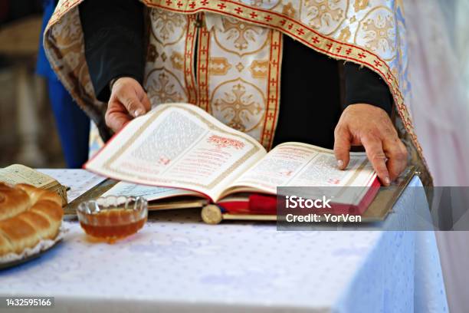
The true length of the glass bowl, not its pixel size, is 0.10 metres.
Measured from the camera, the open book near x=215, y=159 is 1.86 metres away.
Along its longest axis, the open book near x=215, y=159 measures 0.47 metres.
